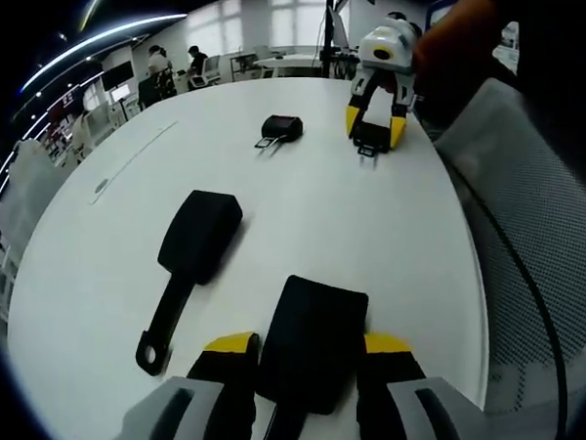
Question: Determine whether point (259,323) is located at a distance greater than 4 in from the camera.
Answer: yes

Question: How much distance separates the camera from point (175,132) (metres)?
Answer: It's roughly 0.381 m from the lens.

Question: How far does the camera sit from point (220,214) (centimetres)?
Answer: Approximately 15.8 cm.

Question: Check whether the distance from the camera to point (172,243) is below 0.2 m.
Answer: yes

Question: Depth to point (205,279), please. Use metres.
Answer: It's roughly 0.145 m from the lens.

